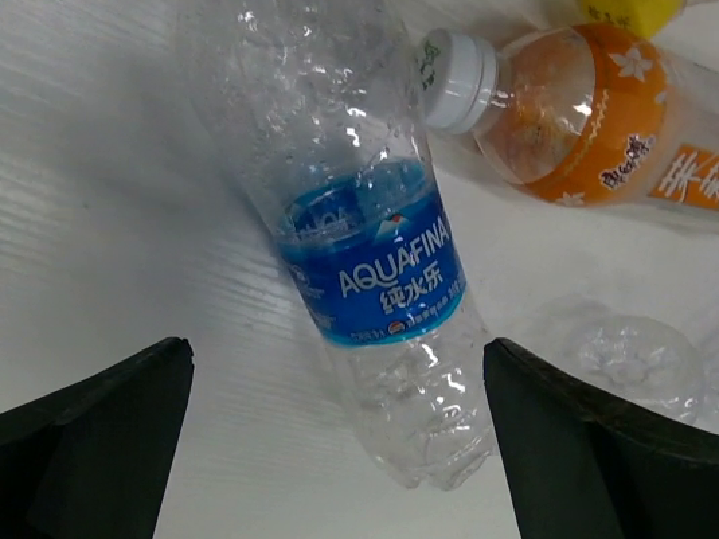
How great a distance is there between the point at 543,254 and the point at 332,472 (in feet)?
0.49

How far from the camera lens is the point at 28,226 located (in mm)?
172

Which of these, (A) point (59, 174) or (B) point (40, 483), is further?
(A) point (59, 174)

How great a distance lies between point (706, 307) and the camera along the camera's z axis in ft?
1.05

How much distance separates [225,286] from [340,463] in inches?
4.38

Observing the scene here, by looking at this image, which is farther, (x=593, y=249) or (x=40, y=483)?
(x=593, y=249)

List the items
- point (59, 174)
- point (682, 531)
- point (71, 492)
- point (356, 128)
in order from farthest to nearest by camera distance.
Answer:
point (59, 174)
point (356, 128)
point (71, 492)
point (682, 531)

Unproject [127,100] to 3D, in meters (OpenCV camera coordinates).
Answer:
(-0.075, -0.055, 0.171)

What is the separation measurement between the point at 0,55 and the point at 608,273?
10.87 inches

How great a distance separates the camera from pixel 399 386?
17.9 cm

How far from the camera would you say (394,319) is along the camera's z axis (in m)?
0.16

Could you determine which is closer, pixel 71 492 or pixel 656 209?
pixel 71 492

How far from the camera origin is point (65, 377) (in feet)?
0.63

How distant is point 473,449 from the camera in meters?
0.20

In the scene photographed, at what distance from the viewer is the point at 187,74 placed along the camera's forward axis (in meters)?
0.17

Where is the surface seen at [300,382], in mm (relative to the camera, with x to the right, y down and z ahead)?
(-26, 50, 231)

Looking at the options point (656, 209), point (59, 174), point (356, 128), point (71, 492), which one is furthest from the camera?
point (656, 209)

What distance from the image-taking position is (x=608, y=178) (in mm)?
178

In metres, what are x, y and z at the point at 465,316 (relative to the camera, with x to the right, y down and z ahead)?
(0.036, 0.016, 0.180)

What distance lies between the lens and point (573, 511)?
0.294 ft

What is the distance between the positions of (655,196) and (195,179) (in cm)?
16.7

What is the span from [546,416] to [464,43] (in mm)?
113

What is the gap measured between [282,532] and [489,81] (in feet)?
0.74
